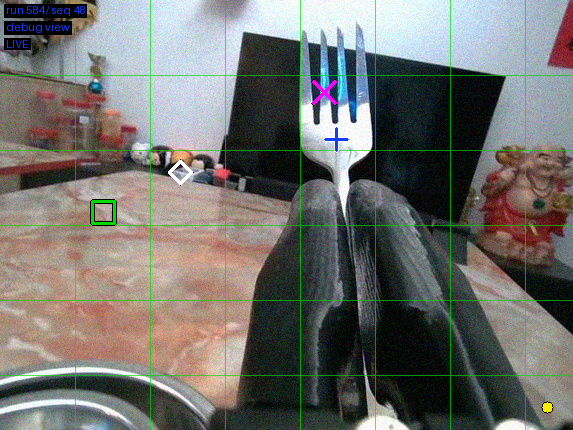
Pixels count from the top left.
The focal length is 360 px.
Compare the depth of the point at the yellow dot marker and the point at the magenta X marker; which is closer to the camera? The point at the magenta X marker.
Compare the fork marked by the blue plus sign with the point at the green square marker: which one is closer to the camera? The fork marked by the blue plus sign.
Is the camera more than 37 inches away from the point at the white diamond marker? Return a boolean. True
